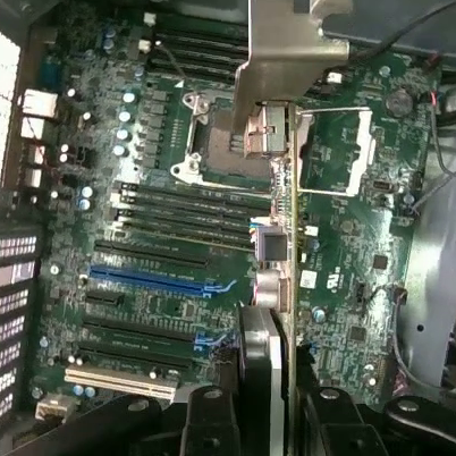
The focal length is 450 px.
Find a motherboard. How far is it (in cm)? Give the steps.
Position in the image: (157, 201)
Opposite edges: (45, 199), (408, 250)
Apparent size = sqrt((408 - 45)^2 + (250 - 199)^2) = 367 px
True size ≈ 28.7 cm
Depth = focal length * true size / apparent size = 450 * 28.7 / 367 = 35.2 cm
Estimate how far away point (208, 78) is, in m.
0.345
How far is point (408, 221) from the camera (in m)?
0.347
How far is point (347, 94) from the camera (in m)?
0.345
